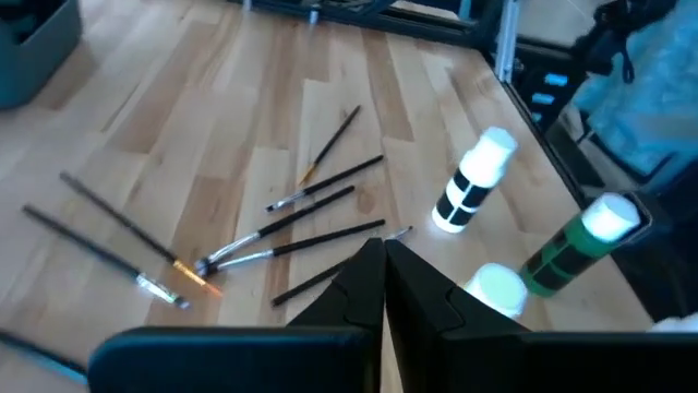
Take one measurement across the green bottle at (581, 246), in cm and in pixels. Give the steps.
Real span ~ 3.3 cm
Endpoints: (565, 226), (594, 263)
Span in the image = sqrt((594 - 565)**2 + (263 - 226)**2) = 47 px
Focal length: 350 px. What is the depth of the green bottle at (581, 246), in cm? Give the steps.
Depth = focal length * real span / span in the image = 350 * 3.3 / 47 = 24.6 cm
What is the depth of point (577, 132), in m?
2.205
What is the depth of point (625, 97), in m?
1.957
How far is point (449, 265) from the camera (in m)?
0.300
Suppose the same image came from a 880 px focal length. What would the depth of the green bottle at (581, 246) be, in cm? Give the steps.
Depth = focal length * real span / span in the image = 880 * 3.3 / 47 = 61.8 cm
